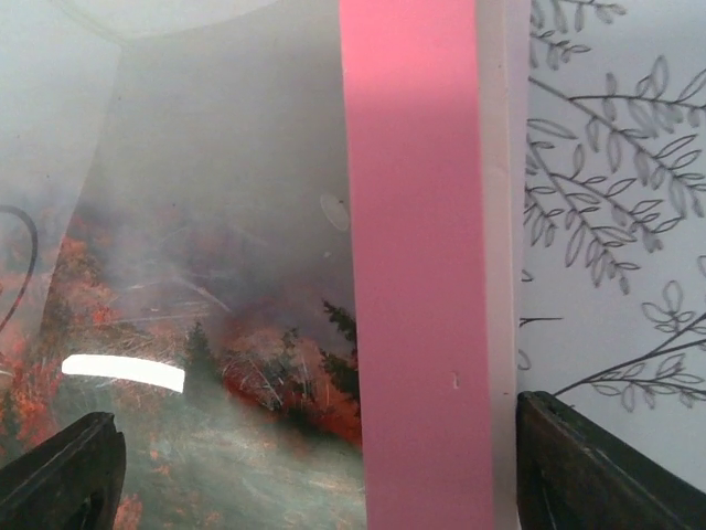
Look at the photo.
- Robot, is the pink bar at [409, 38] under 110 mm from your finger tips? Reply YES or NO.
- YES.
